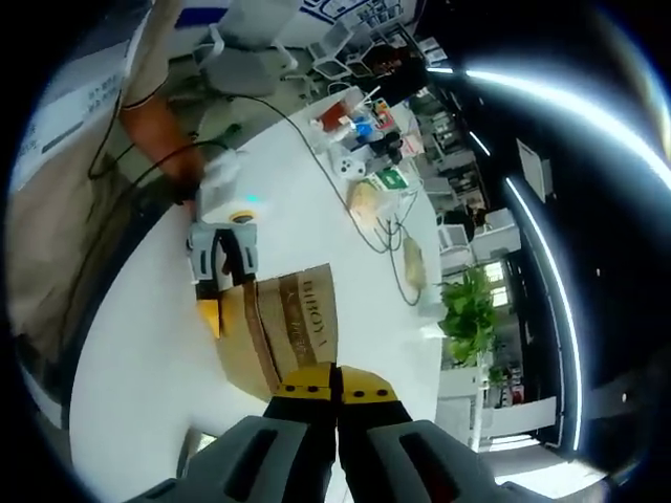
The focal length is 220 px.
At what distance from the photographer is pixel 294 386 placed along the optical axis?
0.084m

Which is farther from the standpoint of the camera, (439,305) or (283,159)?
(439,305)

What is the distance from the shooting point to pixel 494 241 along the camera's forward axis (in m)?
4.221

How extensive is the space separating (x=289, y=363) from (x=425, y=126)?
21.625 ft

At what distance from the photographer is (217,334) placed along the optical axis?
0.703 feet

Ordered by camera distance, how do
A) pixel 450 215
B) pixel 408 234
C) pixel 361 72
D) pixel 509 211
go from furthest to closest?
pixel 509 211 > pixel 450 215 > pixel 361 72 > pixel 408 234

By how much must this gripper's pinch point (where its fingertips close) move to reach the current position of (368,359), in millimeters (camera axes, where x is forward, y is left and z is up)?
(384, -47, -198)

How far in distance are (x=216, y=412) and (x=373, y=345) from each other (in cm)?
41.6

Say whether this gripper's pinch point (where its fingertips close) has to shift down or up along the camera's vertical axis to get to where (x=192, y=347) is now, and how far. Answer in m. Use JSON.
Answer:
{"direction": "down", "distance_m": 0.061}

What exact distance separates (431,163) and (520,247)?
3.247 meters

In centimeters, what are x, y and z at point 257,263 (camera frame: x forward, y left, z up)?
(27.0, 11.2, -0.7)

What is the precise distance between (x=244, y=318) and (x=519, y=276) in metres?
5.869

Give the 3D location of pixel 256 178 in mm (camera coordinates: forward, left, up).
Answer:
(382, 169, 151)

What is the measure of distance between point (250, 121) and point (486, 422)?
5.938 metres

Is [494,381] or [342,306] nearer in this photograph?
[342,306]

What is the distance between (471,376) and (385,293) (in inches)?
104.92

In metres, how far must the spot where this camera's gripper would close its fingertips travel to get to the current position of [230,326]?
0.160

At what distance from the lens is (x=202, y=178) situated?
17.8cm

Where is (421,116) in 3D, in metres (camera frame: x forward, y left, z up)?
(5.007, -2.122, 3.902)

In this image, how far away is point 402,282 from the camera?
0.780 m

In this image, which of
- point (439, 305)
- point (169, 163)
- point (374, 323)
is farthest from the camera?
point (439, 305)

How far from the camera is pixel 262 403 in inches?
10.71

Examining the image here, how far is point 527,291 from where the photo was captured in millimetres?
4003

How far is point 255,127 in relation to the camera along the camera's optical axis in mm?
1386

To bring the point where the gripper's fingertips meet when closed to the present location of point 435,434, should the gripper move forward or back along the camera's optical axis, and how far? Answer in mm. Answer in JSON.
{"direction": "back", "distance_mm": 78}

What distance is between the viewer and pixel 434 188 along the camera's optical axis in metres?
2.267
